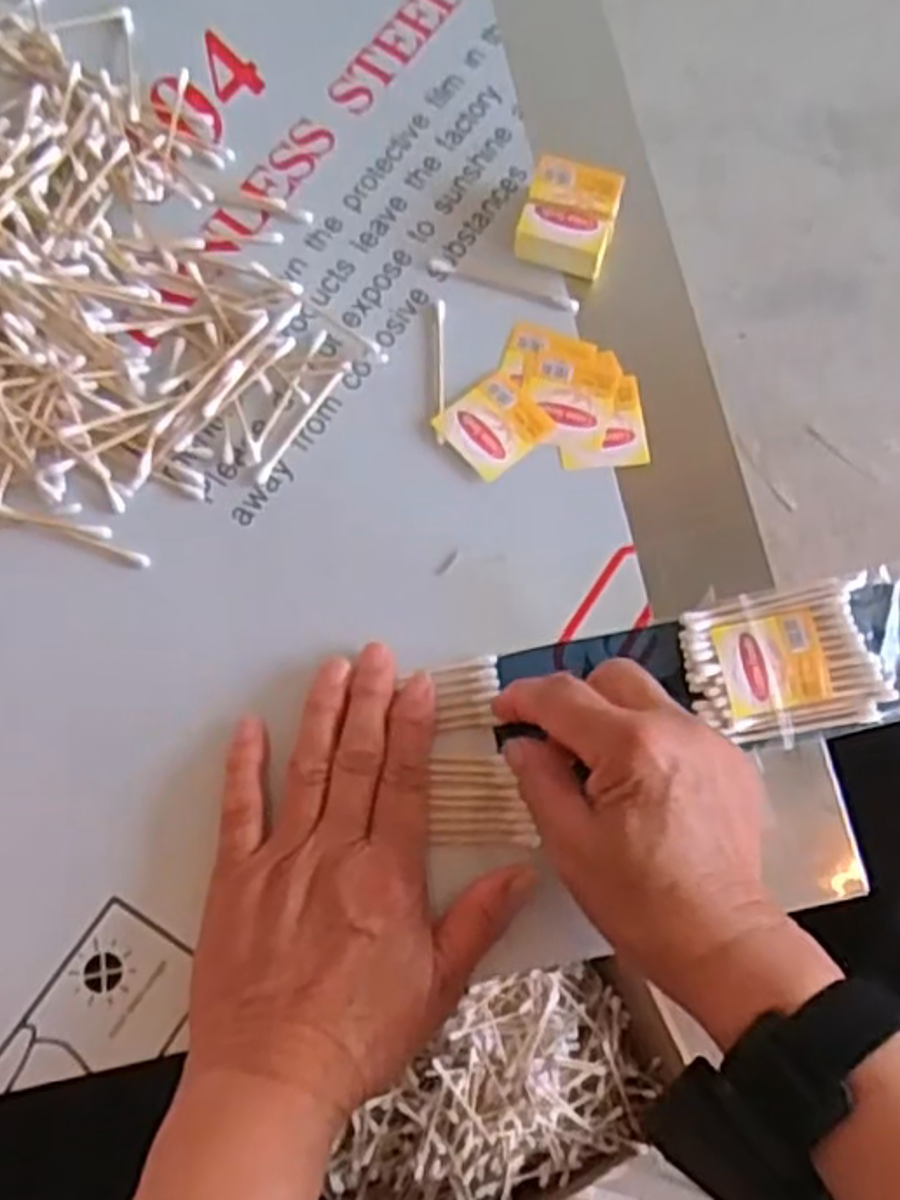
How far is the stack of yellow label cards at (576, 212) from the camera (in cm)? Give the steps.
Edges: (584, 162), (552, 270)
Physical size ≈ 5.2 cm
Size in the image = √((584 - 552)² + (270 - 162)²) = 113 px
Focal length ≈ 1040 px
Distance = focal length · physical size / size in the image = 1040 · 5.2 / 113 = 47.9 cm
